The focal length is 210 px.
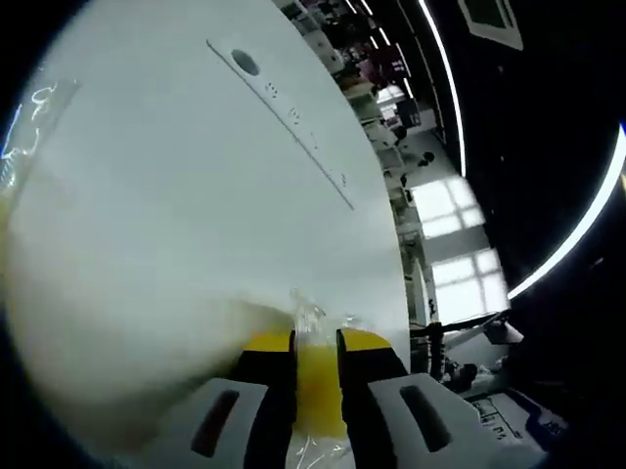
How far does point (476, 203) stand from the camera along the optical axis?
4.040 meters

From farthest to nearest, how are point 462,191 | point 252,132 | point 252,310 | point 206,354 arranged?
point 462,191
point 252,132
point 252,310
point 206,354

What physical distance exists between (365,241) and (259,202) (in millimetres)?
226

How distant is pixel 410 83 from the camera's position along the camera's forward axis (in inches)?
169.96

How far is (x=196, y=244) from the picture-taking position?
8.4 centimetres

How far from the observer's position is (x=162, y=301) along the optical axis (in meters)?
0.063

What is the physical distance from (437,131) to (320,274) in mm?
6904

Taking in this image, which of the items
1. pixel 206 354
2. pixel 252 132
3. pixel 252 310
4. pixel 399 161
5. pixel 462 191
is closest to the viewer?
pixel 206 354

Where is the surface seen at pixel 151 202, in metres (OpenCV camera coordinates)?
(-0.071, -0.014, 0.067)

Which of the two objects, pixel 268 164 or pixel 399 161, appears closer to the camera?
pixel 268 164

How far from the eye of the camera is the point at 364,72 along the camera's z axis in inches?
85.68

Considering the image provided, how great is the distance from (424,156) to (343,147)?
3.253 meters

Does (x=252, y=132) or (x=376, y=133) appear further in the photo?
(x=376, y=133)

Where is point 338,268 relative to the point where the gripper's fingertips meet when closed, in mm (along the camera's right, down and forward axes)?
(25, -16, 87)

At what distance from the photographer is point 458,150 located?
4.258m

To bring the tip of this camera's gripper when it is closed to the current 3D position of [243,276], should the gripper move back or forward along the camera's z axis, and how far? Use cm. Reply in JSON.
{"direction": "back", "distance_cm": 2.0}

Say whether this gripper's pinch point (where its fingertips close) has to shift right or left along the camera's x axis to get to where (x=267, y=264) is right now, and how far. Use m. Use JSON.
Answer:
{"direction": "left", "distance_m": 0.027}

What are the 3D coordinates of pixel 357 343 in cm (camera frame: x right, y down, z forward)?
(1.9, 4.9, 8.4)

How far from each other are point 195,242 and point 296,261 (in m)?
0.080

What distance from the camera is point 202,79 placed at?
0.099 m

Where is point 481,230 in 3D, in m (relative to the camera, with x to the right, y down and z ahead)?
(3.960, -0.118, 3.813)

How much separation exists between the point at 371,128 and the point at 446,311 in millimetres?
3918

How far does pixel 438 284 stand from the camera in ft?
12.987

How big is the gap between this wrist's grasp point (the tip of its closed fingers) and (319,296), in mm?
41

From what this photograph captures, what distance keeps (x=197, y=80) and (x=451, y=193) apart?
5713 millimetres

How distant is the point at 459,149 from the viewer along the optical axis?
4144 mm

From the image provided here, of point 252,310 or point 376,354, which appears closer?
point 376,354
